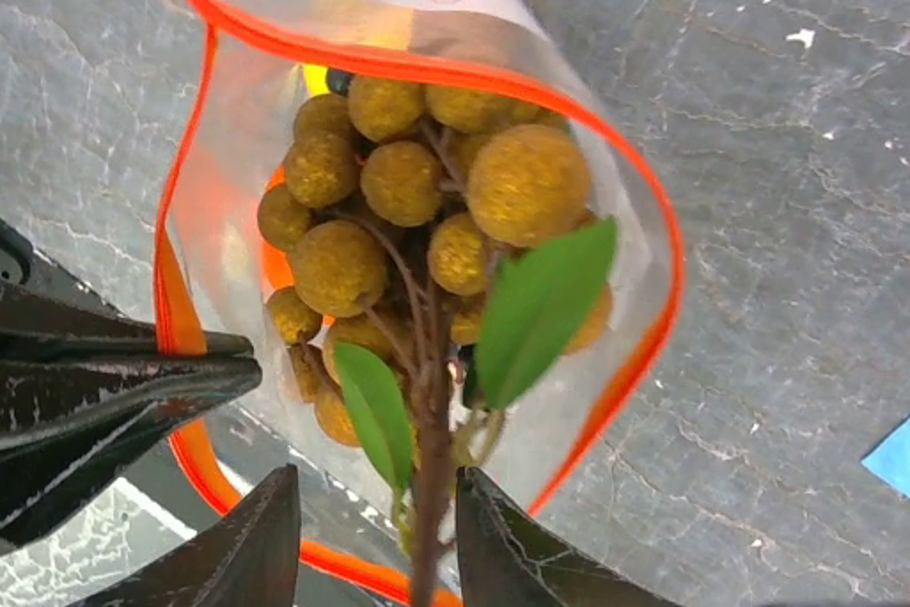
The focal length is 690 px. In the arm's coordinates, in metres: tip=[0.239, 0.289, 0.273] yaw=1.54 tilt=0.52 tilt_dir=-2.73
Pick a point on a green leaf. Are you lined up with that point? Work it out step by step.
Green leaf: at (540, 302)
Spot straight below the gripper: (412, 403)
Error right in the image ≈ 0.031 m
Error up in the image ≈ 0.034 m
Image right, in the arm's axes = (cos(yaw), sin(yaw)) = (cos(1.54), sin(1.54)) = (0.031, 1.000)
Image up, in the arm's axes = (-sin(yaw), cos(yaw)) = (-1.000, 0.031)
Move = error right × image right + error up × image up = 0.031 × (0.031, 1.000) + 0.034 × (-1.000, 0.031) = (-0.033, 0.032) m
Goal = tip + move = (0.239, 0.289) + (-0.033, 0.032) = (0.206, 0.321) m
Length of the move = √((-0.033)² + 0.032²) = 0.046 m
Lined up (within 0.02 m)? 0.046 ≥ 0.02, so no
